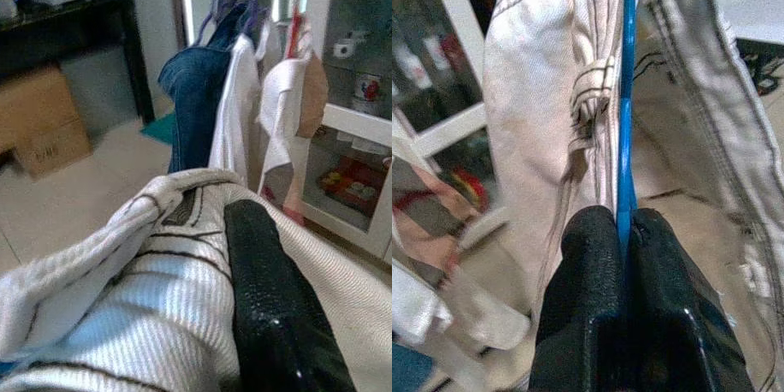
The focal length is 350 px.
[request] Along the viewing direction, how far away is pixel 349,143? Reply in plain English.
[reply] Maybe 37.4 inches.
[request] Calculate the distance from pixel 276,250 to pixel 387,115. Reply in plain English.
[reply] ~37.4 inches
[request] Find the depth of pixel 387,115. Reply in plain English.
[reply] Maybe 34.2 inches.
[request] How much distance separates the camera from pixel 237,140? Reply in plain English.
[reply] Looks like 15.7 inches.
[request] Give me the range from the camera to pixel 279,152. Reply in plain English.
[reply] It's about 13.6 inches away.
